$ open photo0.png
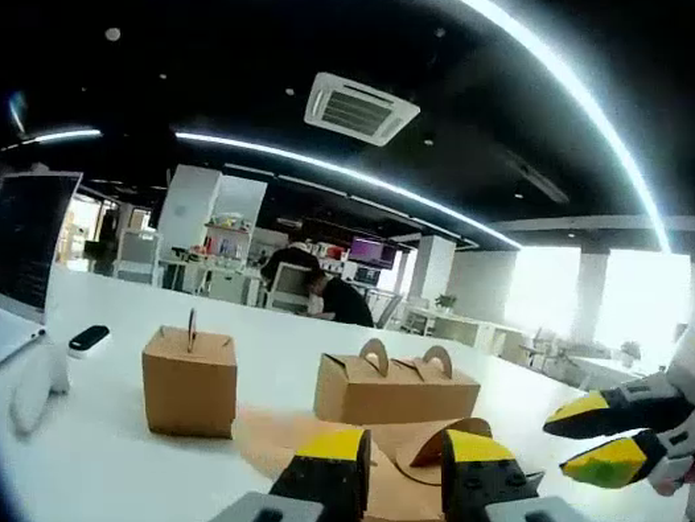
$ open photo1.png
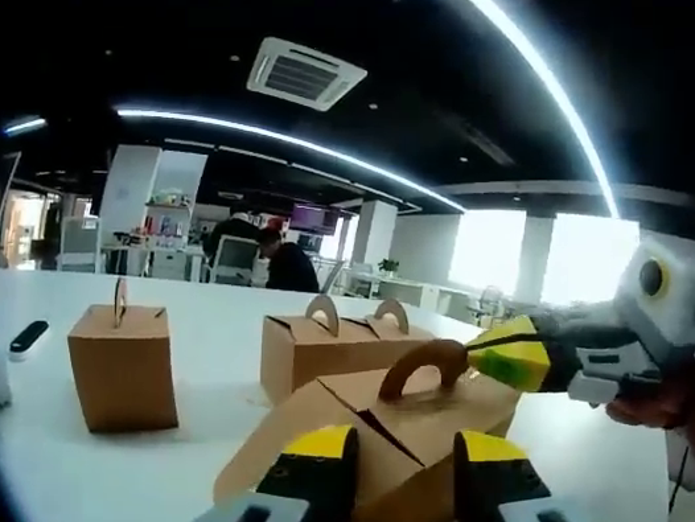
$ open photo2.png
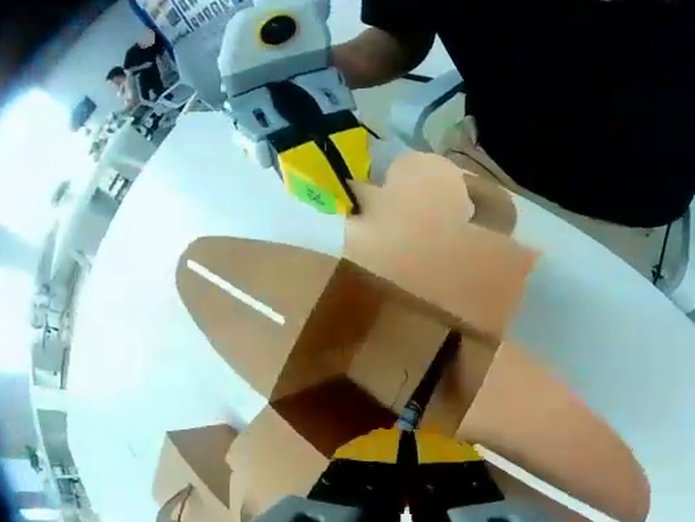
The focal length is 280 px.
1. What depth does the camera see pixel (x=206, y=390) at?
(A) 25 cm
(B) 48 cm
A
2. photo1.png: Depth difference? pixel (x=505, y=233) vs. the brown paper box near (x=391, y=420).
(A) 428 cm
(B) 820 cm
A
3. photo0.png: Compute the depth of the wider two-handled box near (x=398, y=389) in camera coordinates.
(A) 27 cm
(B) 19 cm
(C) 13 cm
A
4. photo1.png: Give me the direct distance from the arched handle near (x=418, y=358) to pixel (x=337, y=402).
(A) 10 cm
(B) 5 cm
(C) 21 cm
B
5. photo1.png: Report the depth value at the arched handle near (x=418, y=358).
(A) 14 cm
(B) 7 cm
A
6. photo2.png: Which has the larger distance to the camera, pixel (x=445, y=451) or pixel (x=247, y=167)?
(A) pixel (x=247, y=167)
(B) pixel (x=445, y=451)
A
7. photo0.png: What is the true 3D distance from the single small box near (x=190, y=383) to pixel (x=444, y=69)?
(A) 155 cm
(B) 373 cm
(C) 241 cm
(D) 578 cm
C
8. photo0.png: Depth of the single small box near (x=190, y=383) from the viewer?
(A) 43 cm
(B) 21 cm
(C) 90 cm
B
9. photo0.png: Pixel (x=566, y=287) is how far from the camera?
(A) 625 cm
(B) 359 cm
B
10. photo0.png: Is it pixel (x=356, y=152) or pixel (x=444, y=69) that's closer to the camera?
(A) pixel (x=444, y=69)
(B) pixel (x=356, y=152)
A
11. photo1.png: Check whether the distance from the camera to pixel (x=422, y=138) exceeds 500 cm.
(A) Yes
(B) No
B
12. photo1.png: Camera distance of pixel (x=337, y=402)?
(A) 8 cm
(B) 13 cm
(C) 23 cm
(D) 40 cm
B
